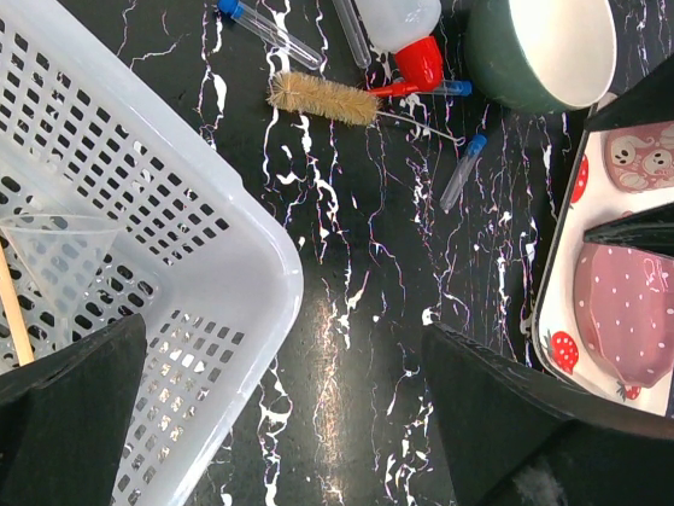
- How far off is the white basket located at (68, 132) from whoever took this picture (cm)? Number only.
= 23.0
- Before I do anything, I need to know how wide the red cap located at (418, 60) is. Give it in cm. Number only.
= 3.3
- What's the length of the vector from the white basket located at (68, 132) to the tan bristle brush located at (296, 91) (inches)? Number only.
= 6.7
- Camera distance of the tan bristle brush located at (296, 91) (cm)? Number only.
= 34.0
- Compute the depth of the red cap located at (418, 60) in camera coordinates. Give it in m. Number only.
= 0.372
